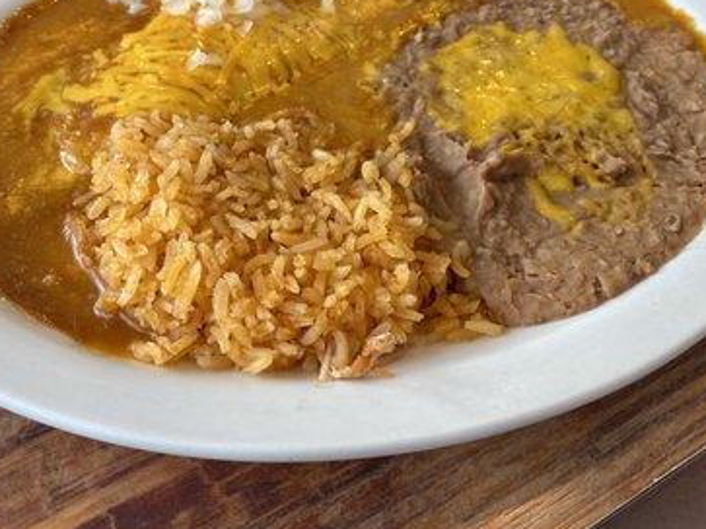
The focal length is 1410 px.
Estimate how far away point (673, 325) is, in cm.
37.0
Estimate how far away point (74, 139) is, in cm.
43.4
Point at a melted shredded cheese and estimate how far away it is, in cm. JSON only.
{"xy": [545, 117], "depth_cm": 42.8}
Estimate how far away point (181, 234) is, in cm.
38.8
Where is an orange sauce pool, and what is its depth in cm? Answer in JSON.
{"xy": [263, 70], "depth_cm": 45.8}
